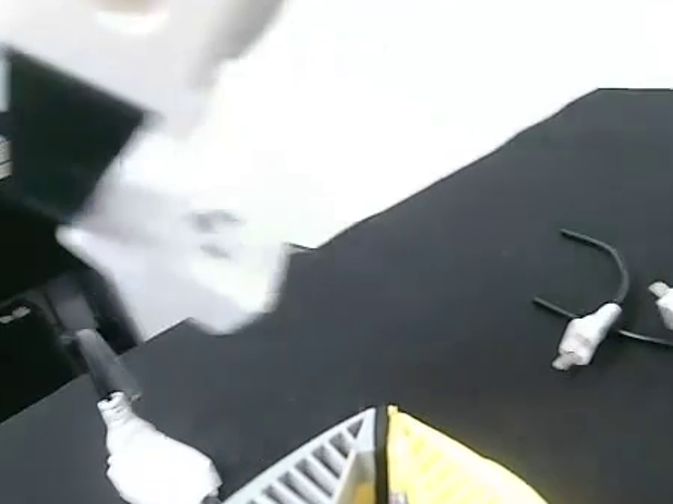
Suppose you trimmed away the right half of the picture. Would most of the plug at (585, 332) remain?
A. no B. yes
A
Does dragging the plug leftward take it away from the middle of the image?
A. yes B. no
B
